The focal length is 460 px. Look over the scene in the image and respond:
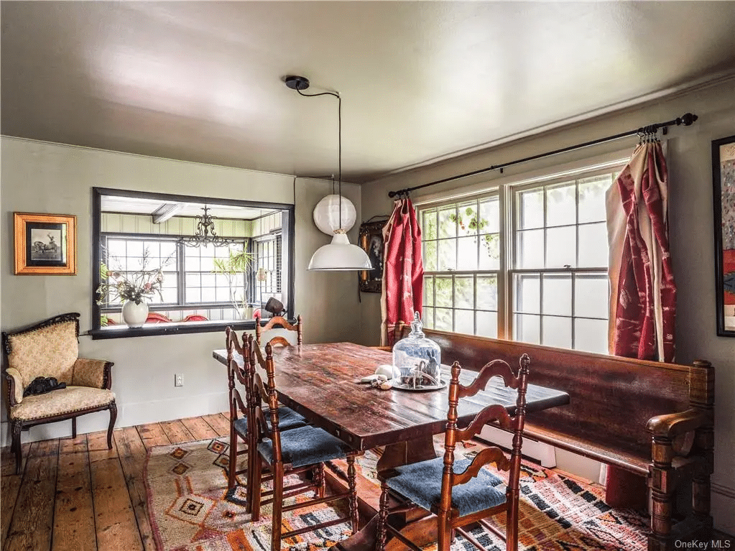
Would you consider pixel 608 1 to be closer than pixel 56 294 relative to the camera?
Yes

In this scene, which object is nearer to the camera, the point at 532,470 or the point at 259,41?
the point at 259,41

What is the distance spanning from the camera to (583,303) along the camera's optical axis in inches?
128

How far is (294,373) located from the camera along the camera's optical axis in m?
2.79

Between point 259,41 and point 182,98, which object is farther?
point 182,98

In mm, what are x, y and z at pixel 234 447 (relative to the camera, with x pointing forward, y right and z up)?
(2844, -826, -1072)

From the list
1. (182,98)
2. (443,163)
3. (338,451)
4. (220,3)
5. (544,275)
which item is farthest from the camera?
(443,163)

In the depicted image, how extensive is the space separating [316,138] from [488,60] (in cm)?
166

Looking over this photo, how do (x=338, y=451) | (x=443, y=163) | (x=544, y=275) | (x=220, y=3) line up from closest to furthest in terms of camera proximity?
(x=220, y=3) < (x=338, y=451) < (x=544, y=275) < (x=443, y=163)

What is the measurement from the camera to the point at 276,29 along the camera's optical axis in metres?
1.99

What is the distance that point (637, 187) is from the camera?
2.71m

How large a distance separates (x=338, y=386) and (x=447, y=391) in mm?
580

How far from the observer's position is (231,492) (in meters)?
2.82

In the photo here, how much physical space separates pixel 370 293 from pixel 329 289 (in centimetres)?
48

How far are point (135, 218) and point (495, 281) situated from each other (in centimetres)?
705

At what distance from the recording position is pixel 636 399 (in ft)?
8.48

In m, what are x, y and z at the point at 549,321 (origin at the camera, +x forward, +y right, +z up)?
(3.47, 1.38, -0.35)

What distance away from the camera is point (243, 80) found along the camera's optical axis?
250cm

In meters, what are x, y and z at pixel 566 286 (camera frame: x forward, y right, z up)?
(3.36, 1.46, -0.08)

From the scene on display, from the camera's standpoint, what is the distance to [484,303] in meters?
3.98

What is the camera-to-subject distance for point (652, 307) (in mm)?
2635

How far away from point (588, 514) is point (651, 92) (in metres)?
2.45

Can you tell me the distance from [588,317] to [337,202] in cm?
250
